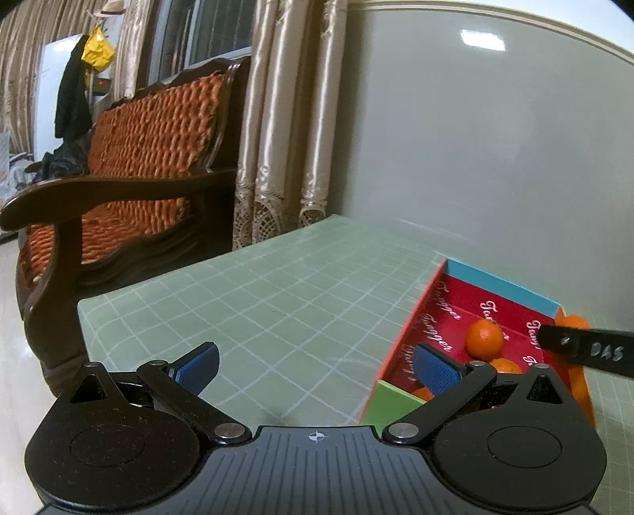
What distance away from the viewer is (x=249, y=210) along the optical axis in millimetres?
640

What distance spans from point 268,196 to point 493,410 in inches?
23.73

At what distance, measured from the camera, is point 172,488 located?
0.039 m

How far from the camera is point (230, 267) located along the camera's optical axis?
364mm

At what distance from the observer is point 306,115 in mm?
589

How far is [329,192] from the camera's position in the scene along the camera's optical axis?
70.8 cm

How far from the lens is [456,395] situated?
73mm

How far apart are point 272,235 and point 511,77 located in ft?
1.996

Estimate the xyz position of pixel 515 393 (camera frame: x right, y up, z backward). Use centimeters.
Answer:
(5.9, -3.5, -6.7)

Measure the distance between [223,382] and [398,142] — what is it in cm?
56.4

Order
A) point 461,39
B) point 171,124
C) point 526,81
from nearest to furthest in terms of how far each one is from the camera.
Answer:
point 526,81 < point 461,39 < point 171,124

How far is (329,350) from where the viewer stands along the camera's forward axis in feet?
0.830

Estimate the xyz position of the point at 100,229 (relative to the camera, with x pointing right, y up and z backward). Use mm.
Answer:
(-727, 147, -804)

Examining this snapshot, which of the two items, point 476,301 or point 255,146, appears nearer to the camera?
point 476,301

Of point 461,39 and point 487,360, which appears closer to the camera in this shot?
point 487,360

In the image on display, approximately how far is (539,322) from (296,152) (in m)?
0.562

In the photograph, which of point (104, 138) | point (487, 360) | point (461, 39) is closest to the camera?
point (487, 360)

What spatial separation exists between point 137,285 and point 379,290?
0.290 metres

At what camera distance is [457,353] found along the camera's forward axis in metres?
0.260

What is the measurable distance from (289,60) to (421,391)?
619 millimetres

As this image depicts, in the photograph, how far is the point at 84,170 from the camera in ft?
4.257

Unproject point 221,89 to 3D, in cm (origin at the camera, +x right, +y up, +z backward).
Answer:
(-24.4, 47.7, -63.4)
